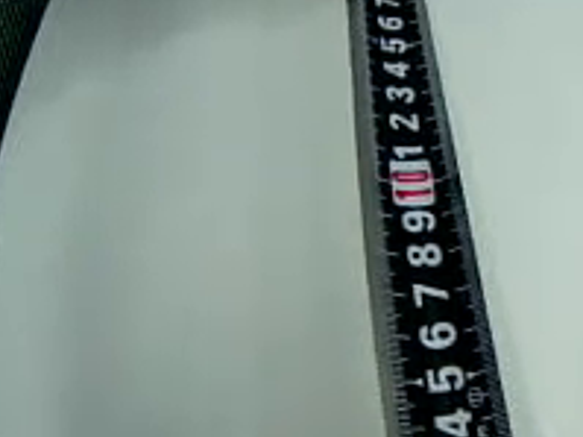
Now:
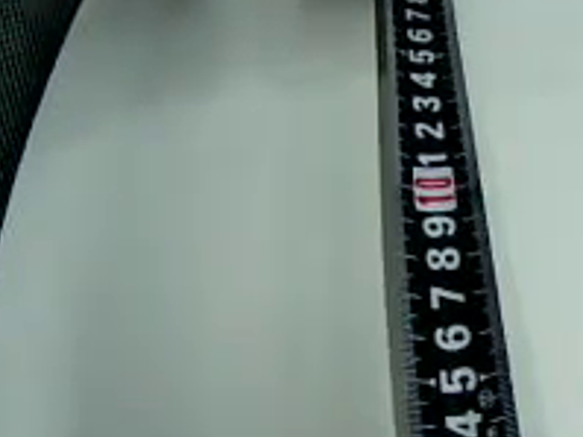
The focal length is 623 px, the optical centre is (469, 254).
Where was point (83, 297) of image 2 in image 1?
[71, 243]
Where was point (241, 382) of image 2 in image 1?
[225, 308]
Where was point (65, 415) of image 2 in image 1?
[56, 356]
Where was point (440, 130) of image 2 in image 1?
[409, 59]
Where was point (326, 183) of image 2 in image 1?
[302, 117]
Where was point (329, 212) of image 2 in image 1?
[305, 143]
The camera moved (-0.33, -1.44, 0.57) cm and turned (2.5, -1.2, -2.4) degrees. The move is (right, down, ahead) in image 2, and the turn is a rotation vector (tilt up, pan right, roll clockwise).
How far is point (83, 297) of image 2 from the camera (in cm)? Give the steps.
In image 1: (71, 243)
Lens distortion: too large to triangulate
Depth: about 16.2 cm
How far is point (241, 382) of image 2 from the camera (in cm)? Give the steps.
In image 1: (225, 308)
Lens distortion: too large to triangulate
Depth: about 14.8 cm
